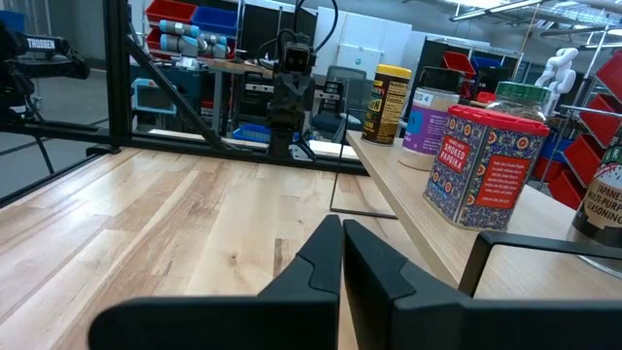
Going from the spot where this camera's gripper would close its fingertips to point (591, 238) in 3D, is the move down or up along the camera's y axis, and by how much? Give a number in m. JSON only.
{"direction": "down", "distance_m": 0.021}

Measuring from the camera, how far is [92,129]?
73.1 centimetres

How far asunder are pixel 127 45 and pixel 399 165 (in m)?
0.608

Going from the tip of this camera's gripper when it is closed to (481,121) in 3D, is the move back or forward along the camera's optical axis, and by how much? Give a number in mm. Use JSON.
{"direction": "forward", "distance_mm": 98}

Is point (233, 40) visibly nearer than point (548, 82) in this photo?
No

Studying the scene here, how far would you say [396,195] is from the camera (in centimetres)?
27.1

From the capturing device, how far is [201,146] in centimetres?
74.4

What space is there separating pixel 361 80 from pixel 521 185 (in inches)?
129.51

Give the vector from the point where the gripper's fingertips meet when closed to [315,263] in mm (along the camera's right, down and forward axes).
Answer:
(-10, 1, -38)

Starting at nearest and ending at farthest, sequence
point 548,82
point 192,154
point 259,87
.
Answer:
point 259,87, point 192,154, point 548,82

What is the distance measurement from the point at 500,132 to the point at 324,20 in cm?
472.7

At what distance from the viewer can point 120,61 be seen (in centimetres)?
64.7

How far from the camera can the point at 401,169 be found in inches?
13.80

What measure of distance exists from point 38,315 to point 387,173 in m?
0.348

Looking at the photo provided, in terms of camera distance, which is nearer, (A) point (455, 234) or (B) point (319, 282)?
(B) point (319, 282)

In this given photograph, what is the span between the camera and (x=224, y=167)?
2.254 ft

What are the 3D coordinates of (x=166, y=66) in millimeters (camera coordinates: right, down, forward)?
(-1118, -859, 2409)

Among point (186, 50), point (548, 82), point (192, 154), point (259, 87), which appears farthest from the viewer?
point (548, 82)

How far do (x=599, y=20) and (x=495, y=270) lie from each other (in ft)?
19.698

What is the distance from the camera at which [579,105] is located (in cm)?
284.4

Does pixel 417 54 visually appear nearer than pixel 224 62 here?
No

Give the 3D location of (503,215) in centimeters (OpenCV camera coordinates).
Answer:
(13.7, 2.7, 22.3)

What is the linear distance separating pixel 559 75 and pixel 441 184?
351.3cm

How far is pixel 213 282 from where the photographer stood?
0.347m

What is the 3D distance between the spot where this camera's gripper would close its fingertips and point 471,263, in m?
0.081

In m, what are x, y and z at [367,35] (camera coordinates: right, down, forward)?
(0.798, -2.031, 4.466)

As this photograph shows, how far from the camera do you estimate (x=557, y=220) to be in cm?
27.5
